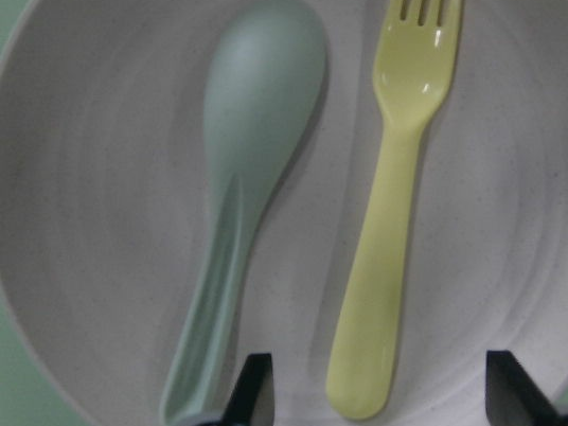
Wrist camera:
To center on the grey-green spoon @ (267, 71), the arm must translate left.
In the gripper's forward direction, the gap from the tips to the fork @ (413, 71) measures 1.1 cm.
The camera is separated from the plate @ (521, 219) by 17.2 cm.
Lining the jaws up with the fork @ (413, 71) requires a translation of 1.2 cm to the right and 9.8 cm up.
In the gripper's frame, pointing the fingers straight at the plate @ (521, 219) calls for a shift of 5.1 cm to the right and 4.8 cm up.
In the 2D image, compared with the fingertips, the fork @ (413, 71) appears higher.
